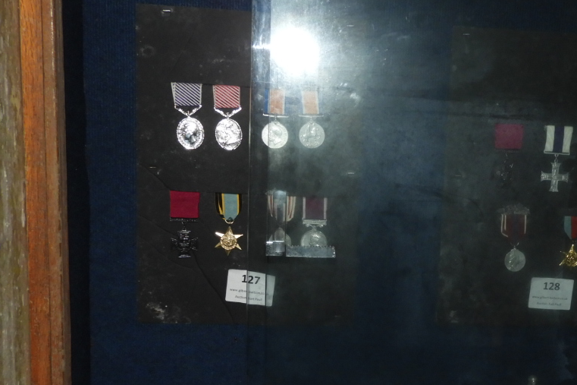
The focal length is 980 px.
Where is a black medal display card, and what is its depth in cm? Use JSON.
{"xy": [238, 170], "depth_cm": 130.1}
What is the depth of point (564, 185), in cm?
117.4
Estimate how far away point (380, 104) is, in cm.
112.7
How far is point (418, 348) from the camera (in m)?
1.20
